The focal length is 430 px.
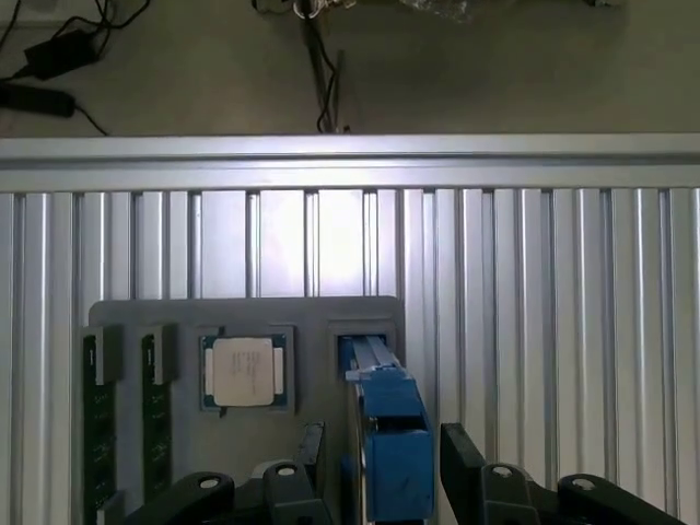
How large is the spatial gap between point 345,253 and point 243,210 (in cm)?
7.4

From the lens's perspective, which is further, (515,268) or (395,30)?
(395,30)

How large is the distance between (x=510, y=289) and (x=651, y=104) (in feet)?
3.952

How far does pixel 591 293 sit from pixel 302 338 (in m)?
0.195

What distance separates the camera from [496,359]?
28.5 centimetres

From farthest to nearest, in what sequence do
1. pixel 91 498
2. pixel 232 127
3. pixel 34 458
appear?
pixel 232 127
pixel 34 458
pixel 91 498

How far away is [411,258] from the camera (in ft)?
0.945

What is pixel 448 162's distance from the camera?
29.3 cm

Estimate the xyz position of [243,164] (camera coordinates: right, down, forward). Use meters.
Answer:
(-0.072, -0.070, 0.291)

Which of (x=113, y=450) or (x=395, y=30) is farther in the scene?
(x=395, y=30)

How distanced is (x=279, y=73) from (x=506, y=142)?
39.72 inches

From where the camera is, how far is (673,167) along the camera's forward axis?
29.1cm

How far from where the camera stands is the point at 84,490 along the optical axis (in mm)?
250

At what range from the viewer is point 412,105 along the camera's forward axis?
3.745 feet

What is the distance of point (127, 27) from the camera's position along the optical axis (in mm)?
1151

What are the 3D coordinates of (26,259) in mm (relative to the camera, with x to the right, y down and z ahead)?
(-219, -5, 289)

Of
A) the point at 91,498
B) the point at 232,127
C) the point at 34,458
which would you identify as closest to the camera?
the point at 91,498

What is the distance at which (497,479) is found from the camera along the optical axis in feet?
0.305

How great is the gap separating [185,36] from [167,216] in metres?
1.094

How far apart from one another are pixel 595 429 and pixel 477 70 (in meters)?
1.090

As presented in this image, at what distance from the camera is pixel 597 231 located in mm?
289

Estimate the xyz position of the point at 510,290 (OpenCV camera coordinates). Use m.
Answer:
(0.108, 0.015, 0.287)

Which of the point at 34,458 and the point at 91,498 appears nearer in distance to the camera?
the point at 91,498
